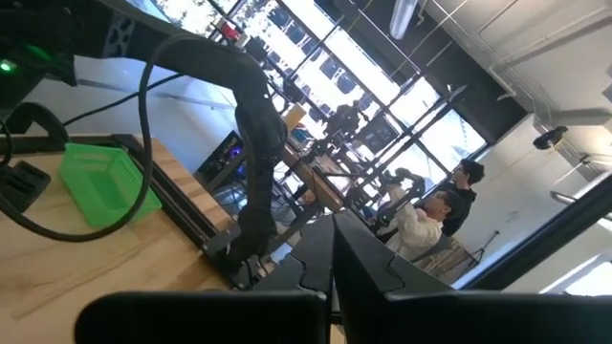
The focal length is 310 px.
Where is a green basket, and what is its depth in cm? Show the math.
Pixel: (100, 175)
Opposite edges: (72, 194), (130, 159)
Apparent size = √((130 − 72)² + (194 − 159)²) = 68 px
Real size ≈ 12.5 cm
Depth = focal length × real size ÷ apparent size = 310 × 12.5 ÷ 68 = 57.0 cm
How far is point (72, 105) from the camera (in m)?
2.228
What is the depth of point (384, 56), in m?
4.021
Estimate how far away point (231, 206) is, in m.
2.470
